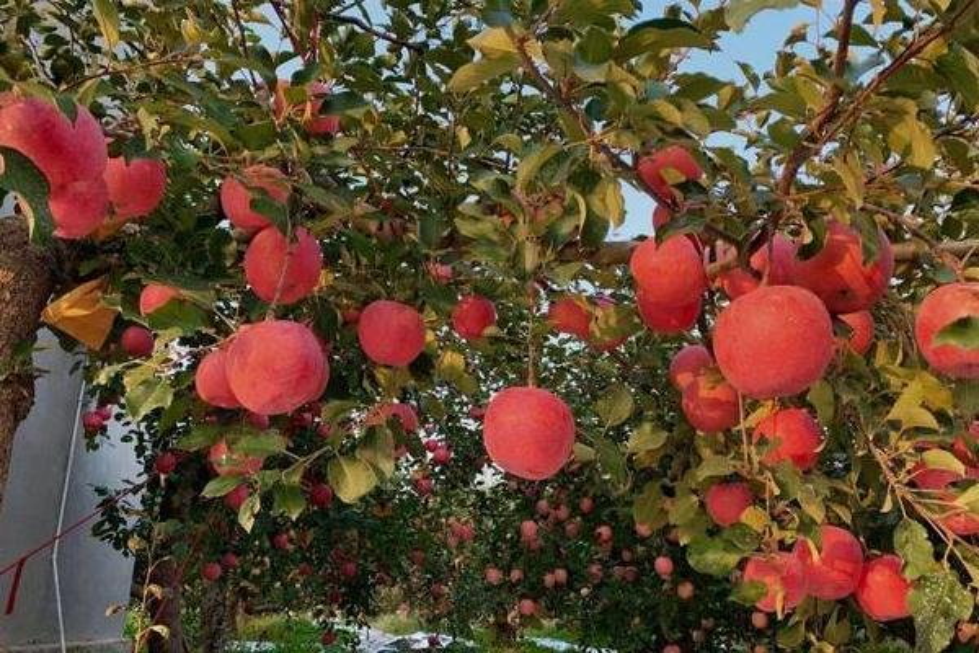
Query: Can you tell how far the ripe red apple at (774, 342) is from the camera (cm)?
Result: 104.6 centimeters
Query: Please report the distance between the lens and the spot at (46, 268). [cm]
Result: 152.8 centimeters
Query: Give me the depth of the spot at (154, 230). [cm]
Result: 144.4 centimeters
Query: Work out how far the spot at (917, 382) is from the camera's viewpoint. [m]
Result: 1.154 meters
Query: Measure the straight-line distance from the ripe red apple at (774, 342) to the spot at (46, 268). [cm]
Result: 86.8 centimeters
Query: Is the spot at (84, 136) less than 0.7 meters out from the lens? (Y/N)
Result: N
